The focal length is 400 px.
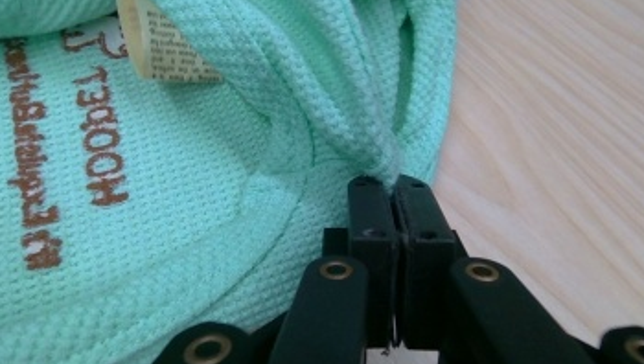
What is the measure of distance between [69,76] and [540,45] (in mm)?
170

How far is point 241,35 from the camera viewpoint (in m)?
0.097

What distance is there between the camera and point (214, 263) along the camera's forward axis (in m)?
0.091

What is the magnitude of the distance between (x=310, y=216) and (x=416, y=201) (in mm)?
26

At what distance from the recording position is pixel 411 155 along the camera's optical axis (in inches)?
4.49

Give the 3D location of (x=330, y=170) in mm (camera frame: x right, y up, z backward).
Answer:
(2, 3, -106)

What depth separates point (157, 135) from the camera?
10.4 cm

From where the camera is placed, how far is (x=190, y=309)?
0.283 ft

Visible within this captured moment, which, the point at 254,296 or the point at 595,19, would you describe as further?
the point at 595,19

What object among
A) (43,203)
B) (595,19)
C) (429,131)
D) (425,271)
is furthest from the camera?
(595,19)

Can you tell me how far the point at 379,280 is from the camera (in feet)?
0.240

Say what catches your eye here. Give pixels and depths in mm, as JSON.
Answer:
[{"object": "paper tag", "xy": [164, 34], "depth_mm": 96}]

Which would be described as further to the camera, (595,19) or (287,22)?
(595,19)

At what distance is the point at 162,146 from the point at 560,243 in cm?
12.5

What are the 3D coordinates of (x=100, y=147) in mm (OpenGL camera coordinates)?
(-54, 8, -100)

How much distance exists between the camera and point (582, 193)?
13.6cm

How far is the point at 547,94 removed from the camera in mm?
152

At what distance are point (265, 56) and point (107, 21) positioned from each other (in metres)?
0.055
